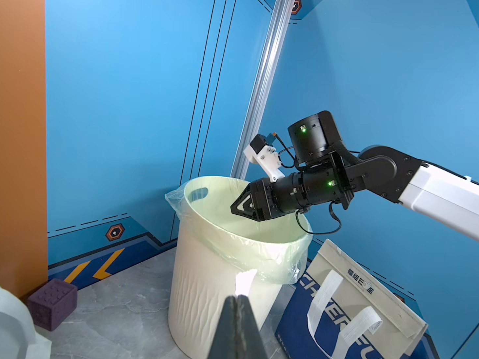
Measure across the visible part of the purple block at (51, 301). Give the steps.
Actual size: about 7.4 cm
Endpoints: (39, 289), (66, 316)
Size in the image = sqrt((66 - 39)^2 + (316 - 289)^2) = 38 px
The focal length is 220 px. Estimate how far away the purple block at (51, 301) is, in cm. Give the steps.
Depth = focal length * actual size / size in the image = 220 * 7.4 / 38 = 42.8 cm
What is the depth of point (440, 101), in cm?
53.4
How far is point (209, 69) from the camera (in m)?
0.605
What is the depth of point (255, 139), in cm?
41.2
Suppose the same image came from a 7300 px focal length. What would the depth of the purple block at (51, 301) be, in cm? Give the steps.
Depth = focal length * actual size / size in the image = 7300 * 7.4 / 38 = 1421.6 cm
